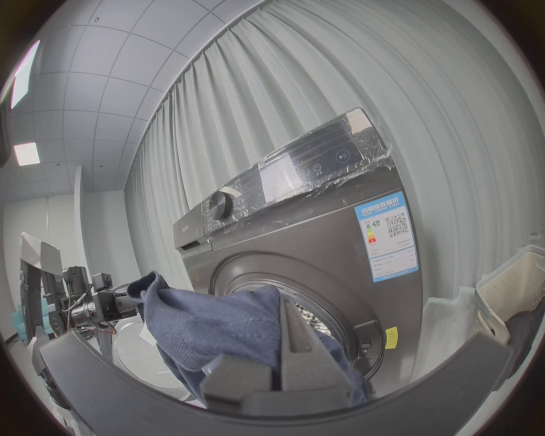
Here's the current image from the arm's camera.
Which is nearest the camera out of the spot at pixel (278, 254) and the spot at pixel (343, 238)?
Looks like the spot at pixel (343, 238).
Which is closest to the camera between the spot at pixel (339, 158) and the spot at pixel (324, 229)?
The nearer one is the spot at pixel (339, 158).
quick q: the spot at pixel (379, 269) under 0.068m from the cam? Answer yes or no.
No
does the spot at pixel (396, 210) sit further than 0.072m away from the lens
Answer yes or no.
Yes
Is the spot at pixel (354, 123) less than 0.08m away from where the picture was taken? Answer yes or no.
No
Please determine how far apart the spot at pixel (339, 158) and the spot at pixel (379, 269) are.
Around 0.158m.
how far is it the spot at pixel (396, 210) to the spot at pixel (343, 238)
approx 0.079m
